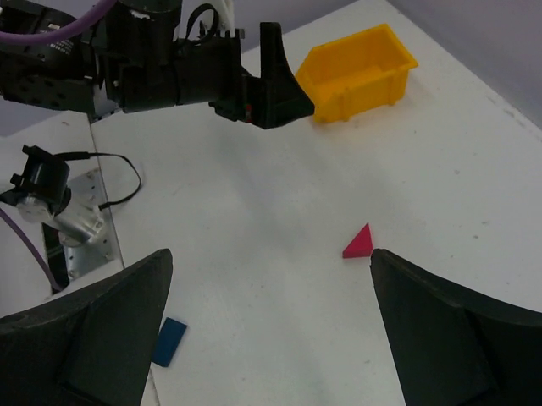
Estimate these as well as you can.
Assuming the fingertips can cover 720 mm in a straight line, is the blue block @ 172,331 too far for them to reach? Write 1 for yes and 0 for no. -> 0
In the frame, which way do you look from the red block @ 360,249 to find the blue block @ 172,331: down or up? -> Down
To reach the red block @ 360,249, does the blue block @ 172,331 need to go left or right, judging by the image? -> Right
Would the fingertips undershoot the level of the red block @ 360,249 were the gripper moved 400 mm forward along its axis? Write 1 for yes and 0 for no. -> 0
